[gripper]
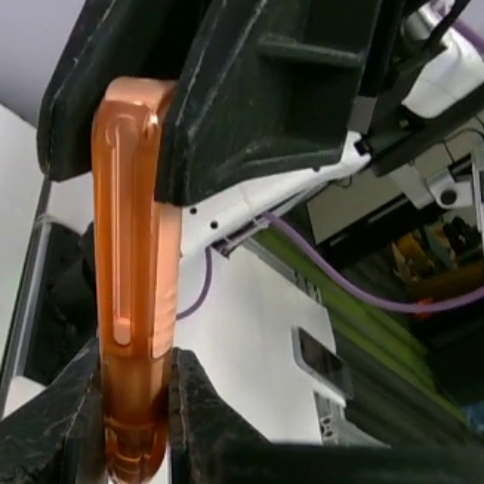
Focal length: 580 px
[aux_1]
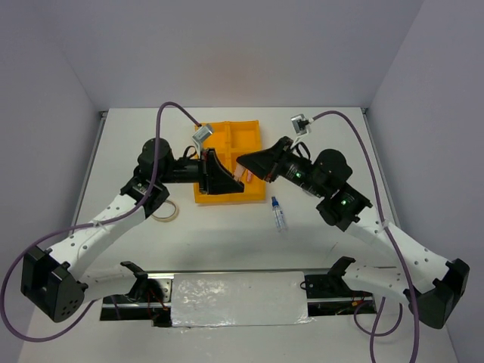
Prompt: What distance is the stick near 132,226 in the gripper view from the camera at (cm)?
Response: 9.4

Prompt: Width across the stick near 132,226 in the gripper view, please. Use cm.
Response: 1.4

